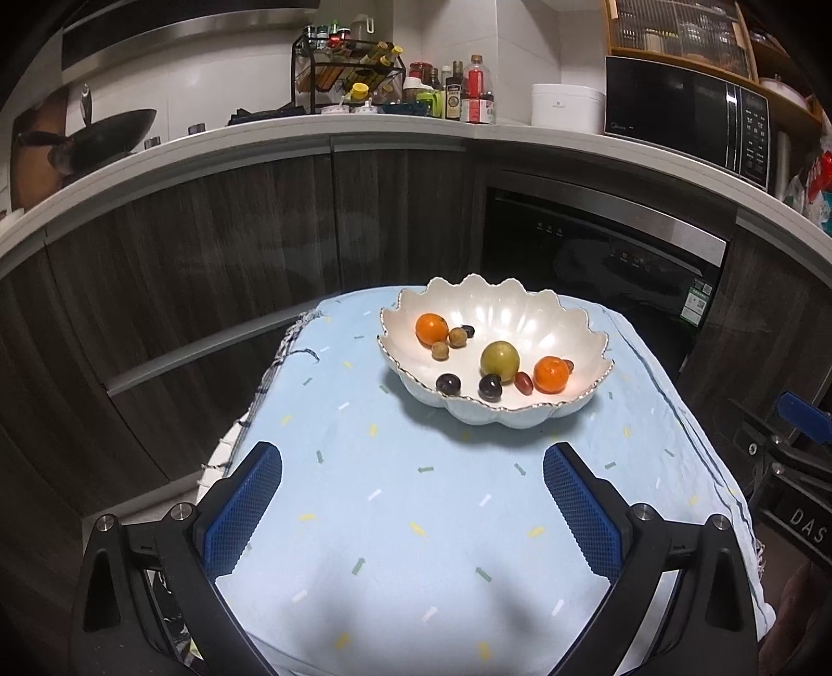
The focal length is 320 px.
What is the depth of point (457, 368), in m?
0.397
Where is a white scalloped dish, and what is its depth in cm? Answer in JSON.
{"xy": [533, 322], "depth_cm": 44.7}
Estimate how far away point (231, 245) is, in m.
0.490
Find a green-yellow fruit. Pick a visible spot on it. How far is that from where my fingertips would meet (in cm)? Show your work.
Where the fingertips would meet: at (410, 439), depth ~ 13.1 cm
Green-yellow fruit: at (501, 360), depth ~ 35.6 cm
Forward = object depth - fingertip depth = 35.6 - 13.1 = 22.5 cm
Right of the fingertips ~ 10.2 cm
Down from the fingertips ~ -3.0 cm
Straight-line distance = sqrt(forward**2 + right**2 + down**2) = sqrt(22.5**2 + 10.2**2 + (-3.0)**2) = 24.9 cm
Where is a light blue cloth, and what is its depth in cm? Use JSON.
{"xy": [411, 543], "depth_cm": 22.5}
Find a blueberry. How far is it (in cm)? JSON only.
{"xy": [489, 386], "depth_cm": 34.4}
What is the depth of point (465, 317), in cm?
46.9
